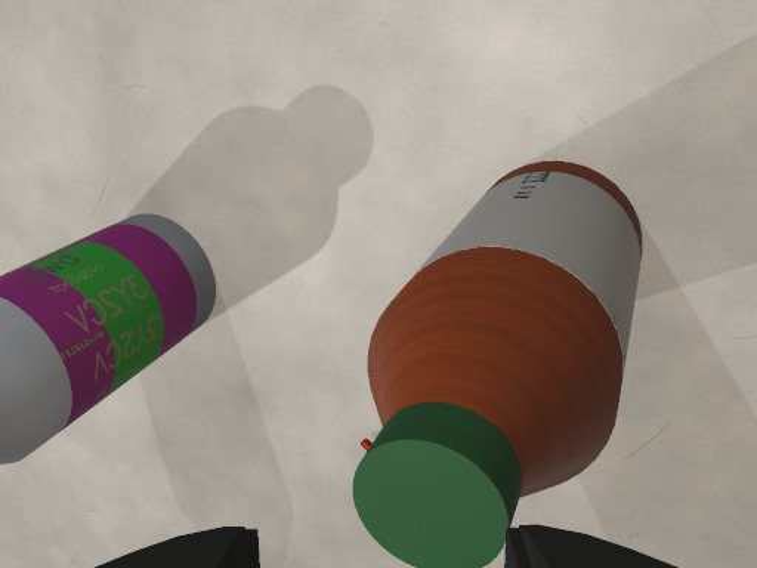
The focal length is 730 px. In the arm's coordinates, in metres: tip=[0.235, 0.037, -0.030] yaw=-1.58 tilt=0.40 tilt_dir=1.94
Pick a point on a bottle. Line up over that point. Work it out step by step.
Bottle: at (500, 364)
Going straight down, the gripper lands at: (420, 480)
Gap right in the picture ≈ 0.008 m
Gap up in the picture ≈ 0.012 m
Picture right, in the arm's axes = (cos(yaw), sin(yaw)) = (cos(-1.58), sin(-1.58)) = (-0.009, -1.000)
Picture up, in the arm's axes = (-sin(yaw), cos(yaw)) = (1.000, -0.009)
Move = gap right × picture right + gap up × picture up = 0.008 × (-0.009, -1.000) + 0.012 × (1.000, -0.009) = (0.012, -0.008) m
Target = tip + move = (0.235, 0.037) + (0.012, -0.008) = (0.247, 0.029) m
Length of the move = √(0.012² + (-0.008)²) = 0.014 m
Lined up already (within 0.02 m)? 0.014 < 0.02, so yes
